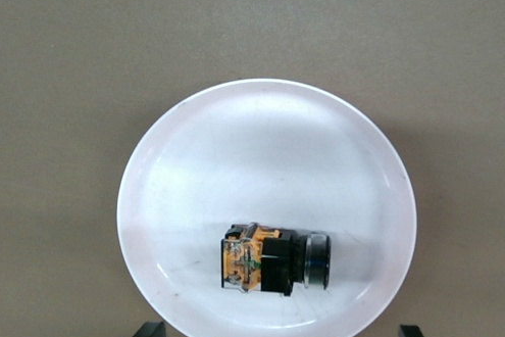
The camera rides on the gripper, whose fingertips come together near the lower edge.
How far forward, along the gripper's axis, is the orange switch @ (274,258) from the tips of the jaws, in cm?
7.6cm
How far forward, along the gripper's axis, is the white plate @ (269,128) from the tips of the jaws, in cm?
9.1cm
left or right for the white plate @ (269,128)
left
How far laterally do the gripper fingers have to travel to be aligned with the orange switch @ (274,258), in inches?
left 0.4in
